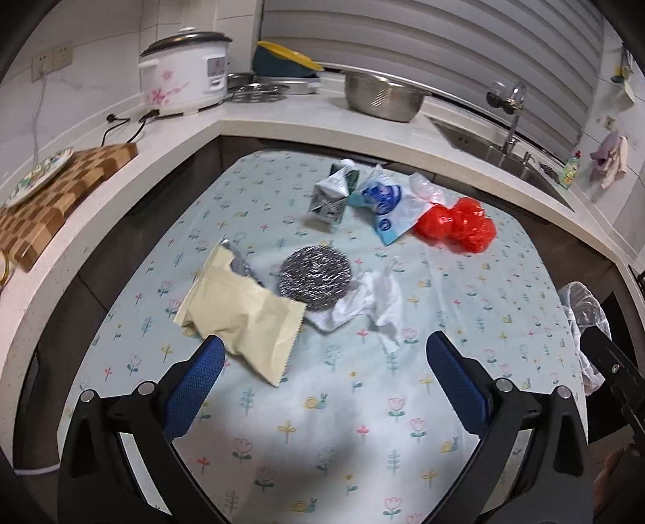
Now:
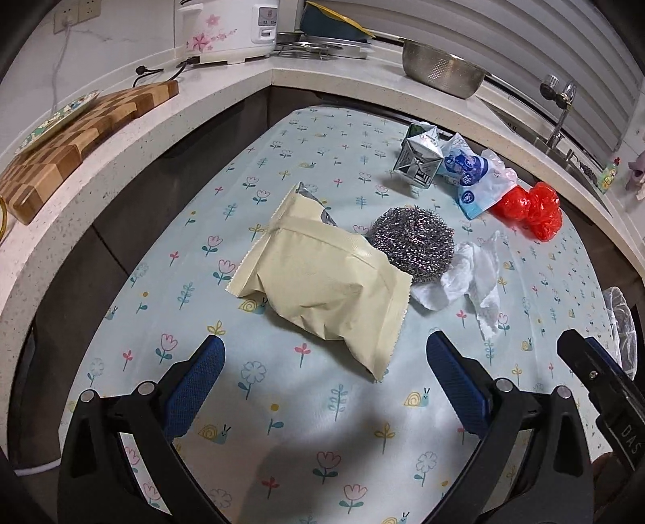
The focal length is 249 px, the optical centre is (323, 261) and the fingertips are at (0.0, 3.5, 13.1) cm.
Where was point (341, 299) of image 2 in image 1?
[237, 325]
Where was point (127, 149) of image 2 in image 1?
[99, 212]
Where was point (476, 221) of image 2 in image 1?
[393, 246]
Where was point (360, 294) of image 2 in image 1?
[248, 320]
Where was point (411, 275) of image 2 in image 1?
[306, 304]
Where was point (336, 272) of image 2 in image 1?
[232, 306]
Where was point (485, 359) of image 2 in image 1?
[387, 370]
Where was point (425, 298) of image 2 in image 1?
[323, 321]
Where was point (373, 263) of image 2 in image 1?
[257, 298]
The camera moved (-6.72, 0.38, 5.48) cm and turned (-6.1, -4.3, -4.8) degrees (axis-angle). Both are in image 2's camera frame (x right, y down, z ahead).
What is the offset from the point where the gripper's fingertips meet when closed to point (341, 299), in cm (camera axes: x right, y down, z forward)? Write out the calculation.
Same point in image 1: (237, 325)
Lens distortion: too large to triangulate
Estimated depth ≈ 13.9 cm
Right of the camera = (x - centre x) · depth / focal length = (341 - 323) · 13.9 / 249 = 1.0 cm
Down from the camera = (y - centre y) · depth / focal length = (299 - 261) · 13.9 / 249 = 2.1 cm
From the fingertips = (right, down, depth) - fingertips = (1.0, 2.1, 13.9) - (0.0, 3.5, 13.1) = (1.0, -1.4, 0.8) cm
Is that point where the fingertips would close? maybe
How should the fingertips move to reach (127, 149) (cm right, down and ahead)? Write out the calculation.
Same point in image 1: (99, 212)
Lens distortion: too large to triangulate
Estimated depth ≈ 17.3 cm
Right of the camera ≈ -19.7 cm
Down from the camera ≈ -11.3 cm
From the fingertips = (right, down, depth) - fingertips = (-19.7, -11.3, 17.3) - (0.0, 3.5, 13.1) = (-19.7, -14.8, 4.2) cm
Is that point where the fingertips would close? no
